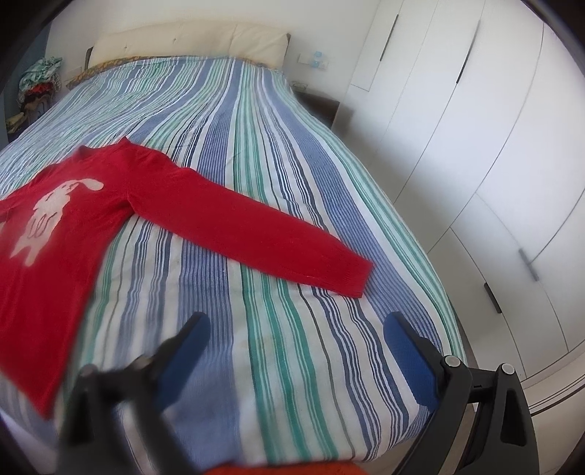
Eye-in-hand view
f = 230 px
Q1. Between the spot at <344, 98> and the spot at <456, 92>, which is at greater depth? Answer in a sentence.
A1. That would be the spot at <344, 98>.

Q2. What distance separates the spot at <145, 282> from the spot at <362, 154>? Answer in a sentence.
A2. My estimate is 1.671 metres.

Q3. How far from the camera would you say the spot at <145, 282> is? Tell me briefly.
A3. Estimated at 0.201 metres.

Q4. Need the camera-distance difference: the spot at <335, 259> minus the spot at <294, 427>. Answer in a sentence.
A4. It's 0.151 metres farther away.

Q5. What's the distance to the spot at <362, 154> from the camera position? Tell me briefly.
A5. Maybe 1.529 metres.

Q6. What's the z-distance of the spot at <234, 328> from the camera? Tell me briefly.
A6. Around 0.200 metres.

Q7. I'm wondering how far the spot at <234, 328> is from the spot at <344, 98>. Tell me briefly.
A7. Approximately 2.197 metres.

